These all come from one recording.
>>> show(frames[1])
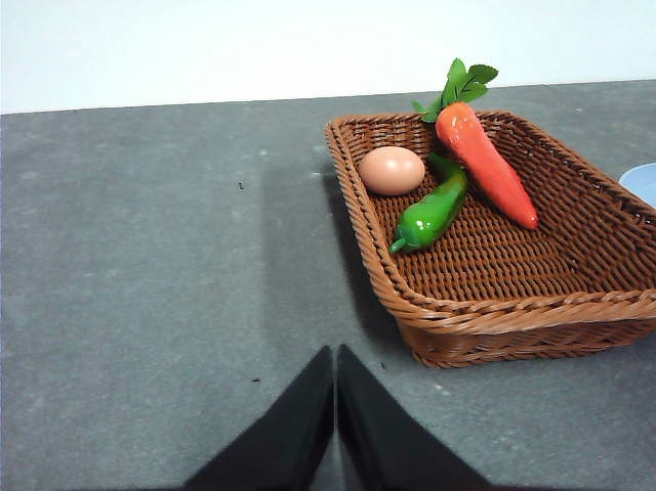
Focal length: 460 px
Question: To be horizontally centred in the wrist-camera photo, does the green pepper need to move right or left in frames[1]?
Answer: left

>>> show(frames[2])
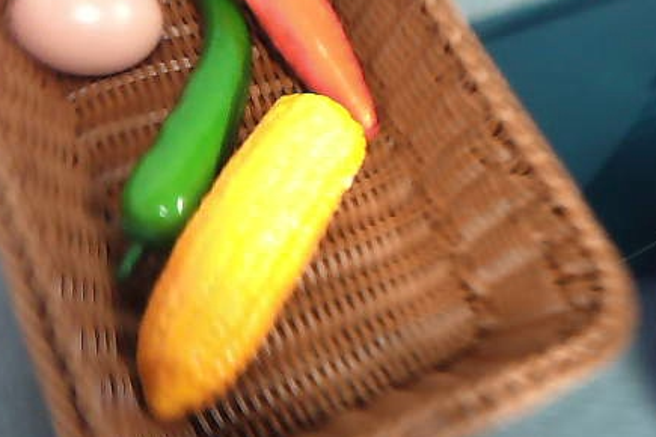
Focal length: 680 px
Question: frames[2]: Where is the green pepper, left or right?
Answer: left

